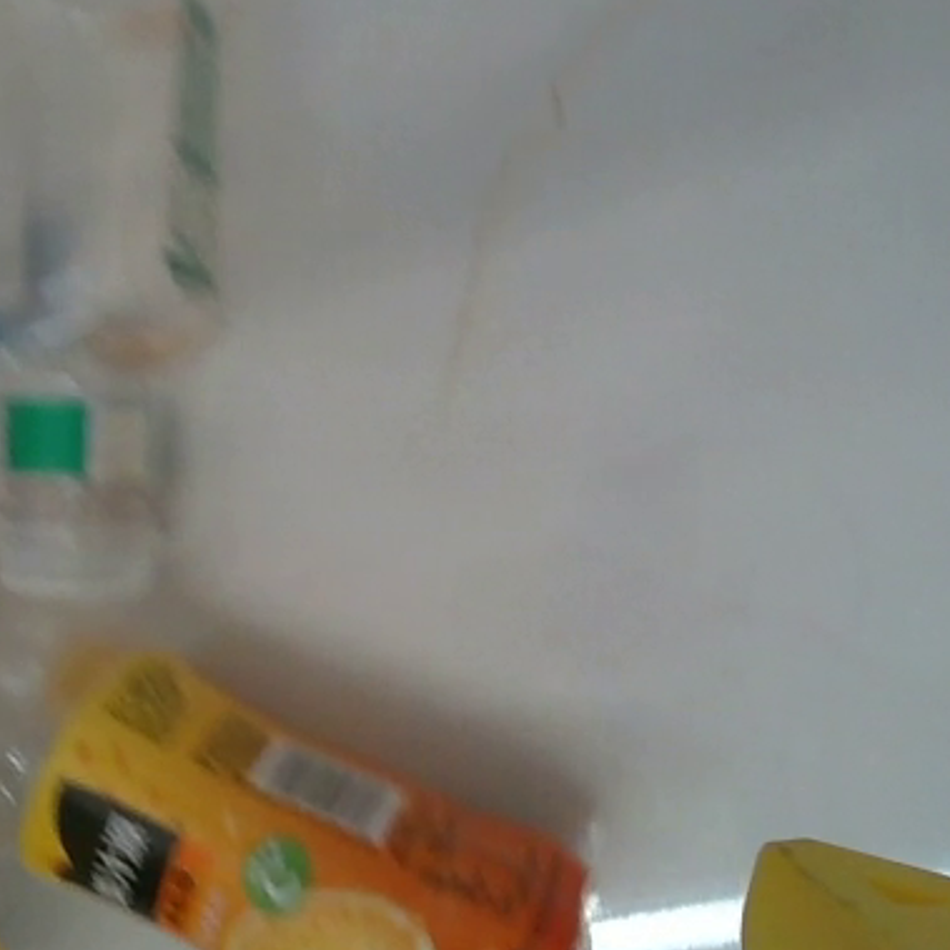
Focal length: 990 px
If this photo were rotated 180 degrees, would the barcode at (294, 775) end up right of centre?
a) yes
b) no
a)
Splitting the image down the middle and listing items per half, on which half's list, right or left, does the barcode not appear?
a) right
b) left
a)
Suppose the photo is turned upside down. Does the barcode end up nearer the bottom than the orange juice bottle at (399, 918)?
a) no
b) yes
b)
Scrolling through this picture from its lower end, which of the barcode or the orange juice bottle at (399, 918) do you come across first?
a) the orange juice bottle
b) the barcode
a)
